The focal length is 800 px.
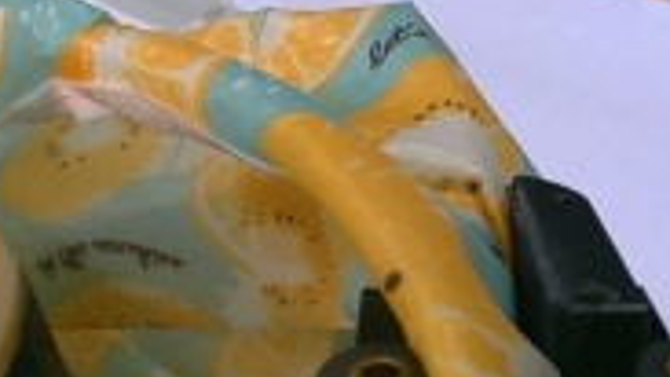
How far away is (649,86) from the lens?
0.313 m

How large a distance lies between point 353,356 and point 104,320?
0.372ft

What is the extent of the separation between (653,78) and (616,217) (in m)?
0.080

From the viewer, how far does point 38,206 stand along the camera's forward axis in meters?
0.164

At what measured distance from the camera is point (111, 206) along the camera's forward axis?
160 millimetres

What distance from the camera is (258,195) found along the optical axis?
14.3 cm

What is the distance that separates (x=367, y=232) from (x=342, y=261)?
58 mm

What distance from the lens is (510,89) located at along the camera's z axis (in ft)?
1.085

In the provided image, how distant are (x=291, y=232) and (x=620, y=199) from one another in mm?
171

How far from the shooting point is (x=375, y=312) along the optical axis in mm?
85

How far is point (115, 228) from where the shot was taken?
16.3cm

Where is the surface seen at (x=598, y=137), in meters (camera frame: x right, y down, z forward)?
(0.102, -0.020, 0.299)

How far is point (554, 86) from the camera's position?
326 millimetres

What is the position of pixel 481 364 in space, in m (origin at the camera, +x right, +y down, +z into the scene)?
(0.013, 0.015, 0.069)

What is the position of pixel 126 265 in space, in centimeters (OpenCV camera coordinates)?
(-4.2, 1.6, 16.7)

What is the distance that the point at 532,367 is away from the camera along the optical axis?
2.82 inches
